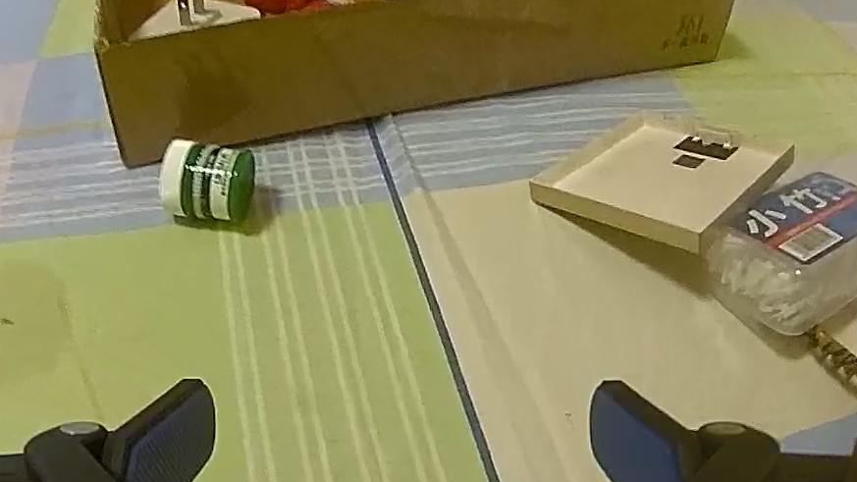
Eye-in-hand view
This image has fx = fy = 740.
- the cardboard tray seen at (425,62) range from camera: 33 cm.
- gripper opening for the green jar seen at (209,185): 4 cm.
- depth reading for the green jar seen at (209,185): 28 cm.
